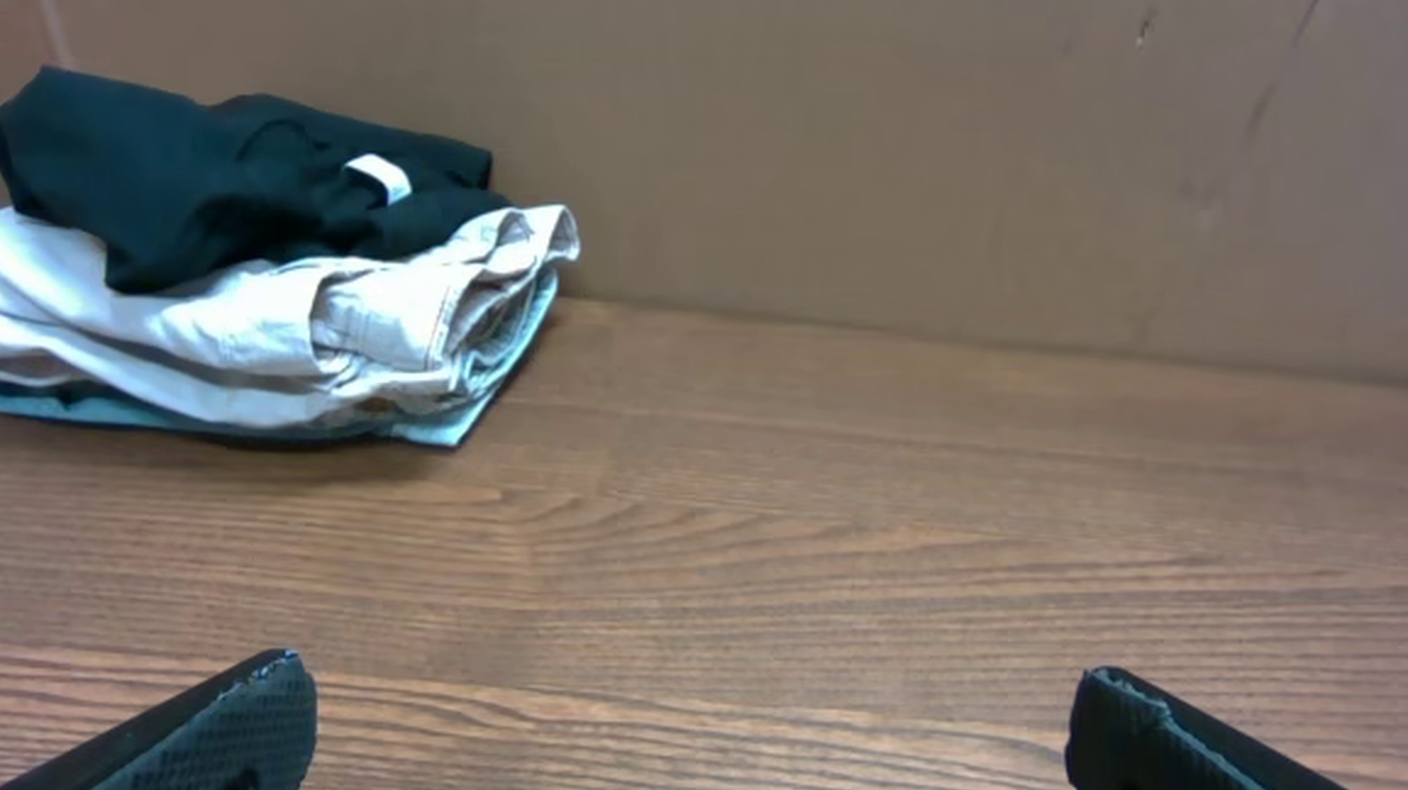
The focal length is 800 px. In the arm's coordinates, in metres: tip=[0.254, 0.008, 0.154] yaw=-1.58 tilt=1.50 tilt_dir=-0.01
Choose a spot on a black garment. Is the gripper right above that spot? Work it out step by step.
Black garment: pixel (211, 186)
Spot straight below the gripper: below the picture
Gap right in the picture ≈ -0.212 m
Gap up in the picture ≈ 0.279 m
Picture right, in the arm's axes = (cos(yaw), sin(yaw)) = (cos(-1.58), sin(-1.58)) = (-0.009, -1.000)
Picture up, in the arm's axes = (-sin(yaw), cos(yaw)) = (1.000, -0.009)
Move = gap right · picture right + gap up · picture up = -0.212 · (-0.009, -1.000) + 0.279 · (1.000, -0.009) = (0.281, 0.209) m
Target = tip + move = (0.254, 0.008) + (0.281, 0.209) = (0.535, 0.217) m
Length of the move = √(0.281² + 0.209²) = 0.350 m
Lined up (within 0.02 m)? 0.350 ≥ 0.02, so no
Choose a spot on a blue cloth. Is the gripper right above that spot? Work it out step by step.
Blue cloth: pixel (86, 403)
Spot straight below the gripper: below the picture
Gap right in the picture ≈ -0.289 m
Gap up in the picture ≈ 0.271 m
Picture right, in the arm's axes = (cos(yaw), sin(yaw)) = (cos(-1.58), sin(-1.58)) = (-0.009, -1.000)
Picture up, in the arm's axes = (-sin(yaw), cos(yaw)) = (1.000, -0.009)
Move = gap right · picture right + gap up · picture up = -0.289 · (-0.009, -1.000) + 0.271 · (1.000, -0.009) = (0.274, 0.287) m
Target = tip + move = (0.254, 0.008) + (0.274, 0.287) = (0.528, 0.295) m
Length of the move = √(0.274² + 0.287²) = 0.397 m
Lined up (within 0.02 m)? 0.397 ≥ 0.02, so no
